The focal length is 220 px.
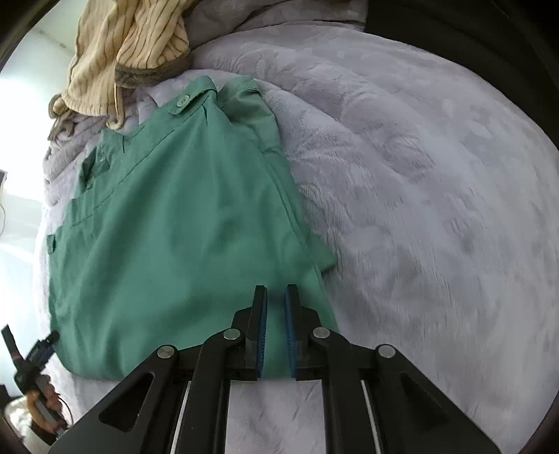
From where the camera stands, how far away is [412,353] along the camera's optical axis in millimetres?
102

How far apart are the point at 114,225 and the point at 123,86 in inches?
10.39

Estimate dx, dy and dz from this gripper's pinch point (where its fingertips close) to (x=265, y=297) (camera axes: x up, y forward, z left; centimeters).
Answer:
(0.6, -2.3, 0.8)

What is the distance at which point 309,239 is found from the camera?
12.5 cm

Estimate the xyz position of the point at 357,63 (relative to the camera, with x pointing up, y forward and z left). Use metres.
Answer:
(0.172, 0.152, -0.079)

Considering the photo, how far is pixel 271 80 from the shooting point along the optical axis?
0.18m

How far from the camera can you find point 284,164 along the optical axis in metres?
0.14

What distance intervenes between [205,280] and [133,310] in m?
0.08

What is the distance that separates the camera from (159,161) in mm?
167

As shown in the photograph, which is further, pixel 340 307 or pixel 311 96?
pixel 311 96

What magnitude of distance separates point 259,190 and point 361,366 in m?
0.11

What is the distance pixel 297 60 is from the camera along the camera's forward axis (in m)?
0.17

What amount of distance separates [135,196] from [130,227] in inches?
1.12

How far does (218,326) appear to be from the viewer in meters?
0.12

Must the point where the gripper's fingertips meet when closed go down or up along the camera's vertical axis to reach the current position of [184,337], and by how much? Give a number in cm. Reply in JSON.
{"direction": "down", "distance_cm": 3.1}

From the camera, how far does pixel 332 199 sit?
14.0 centimetres

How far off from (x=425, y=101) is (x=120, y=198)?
299mm

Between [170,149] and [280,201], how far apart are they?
12.0 cm

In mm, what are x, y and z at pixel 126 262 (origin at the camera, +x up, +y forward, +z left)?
(-23, 156, 133)

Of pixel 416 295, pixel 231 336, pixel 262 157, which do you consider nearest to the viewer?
pixel 231 336

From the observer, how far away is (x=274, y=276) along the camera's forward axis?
0.12m

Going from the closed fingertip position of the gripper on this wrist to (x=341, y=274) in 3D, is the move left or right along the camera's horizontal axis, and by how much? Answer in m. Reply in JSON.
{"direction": "right", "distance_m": 0.038}

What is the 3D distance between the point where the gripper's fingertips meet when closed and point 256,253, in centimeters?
3.1

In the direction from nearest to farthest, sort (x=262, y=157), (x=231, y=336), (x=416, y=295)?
1. (x=231, y=336)
2. (x=416, y=295)
3. (x=262, y=157)

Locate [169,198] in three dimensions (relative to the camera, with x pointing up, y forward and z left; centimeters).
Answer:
(3.0, 15.3, 8.5)

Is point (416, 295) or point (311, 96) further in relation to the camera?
point (311, 96)

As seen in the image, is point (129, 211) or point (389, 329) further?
point (129, 211)
